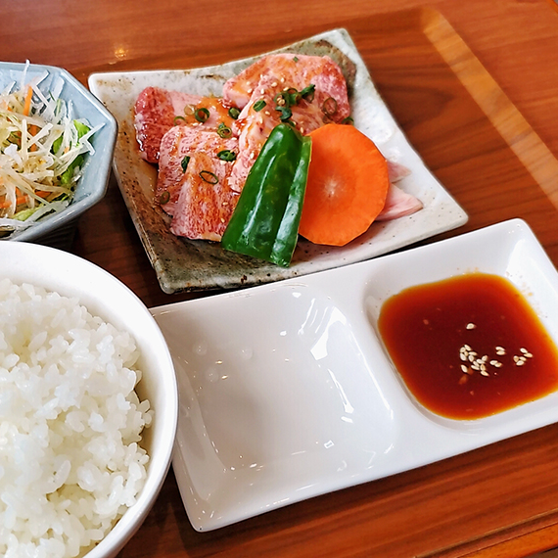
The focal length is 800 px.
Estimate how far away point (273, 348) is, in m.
0.328
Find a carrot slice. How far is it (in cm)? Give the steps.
Location: (342, 185)
Endpoints: (332, 245), (352, 126)
Size in pixels = √((352 − 332)² + (245 − 126)²) = 121 px
Physical size ≈ 5.4 cm
Depth = focal length × physical size ÷ size in pixels = 800 × 5.4 ÷ 121 = 35.7 cm
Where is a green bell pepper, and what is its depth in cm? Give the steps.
Location: (271, 199)
Endpoints: (255, 256), (293, 127)
Size in pixels = √((293 − 255)² + (256 − 127)²) = 134 px
Physical size ≈ 5.8 cm
Depth = focal length × physical size ÷ size in pixels = 800 × 5.8 ÷ 134 = 34.6 cm
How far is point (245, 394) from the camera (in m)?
0.315
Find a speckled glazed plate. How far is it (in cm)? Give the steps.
Location: (306, 255)
Endpoints: (116, 170), (453, 200)
Size in pixels = √((453 − 116)² + (200 − 170)²) = 338 px
Physical size ≈ 15.1 cm
Depth = focal length × physical size ÷ size in pixels = 800 × 15.1 ÷ 338 = 35.7 cm
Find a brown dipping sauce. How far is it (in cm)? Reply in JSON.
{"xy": [470, 346], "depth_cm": 33.5}
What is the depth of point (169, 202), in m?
0.368
